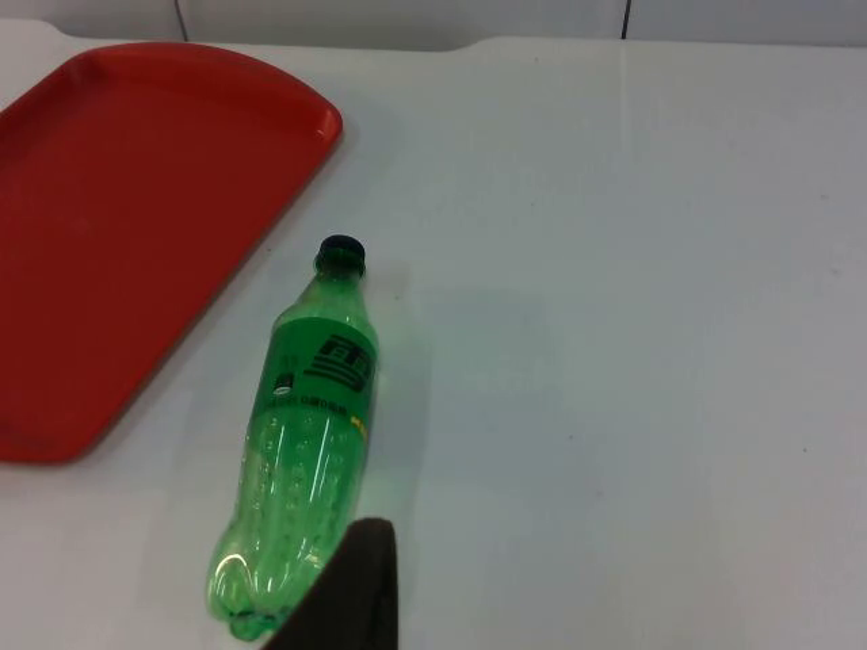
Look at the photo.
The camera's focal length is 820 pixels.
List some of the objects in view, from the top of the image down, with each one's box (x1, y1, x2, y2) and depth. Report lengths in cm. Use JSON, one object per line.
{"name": "red tray", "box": [0, 43, 341, 463], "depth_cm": 61.0}
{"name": "green plastic bottle", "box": [207, 236, 377, 641], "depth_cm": 39.6}

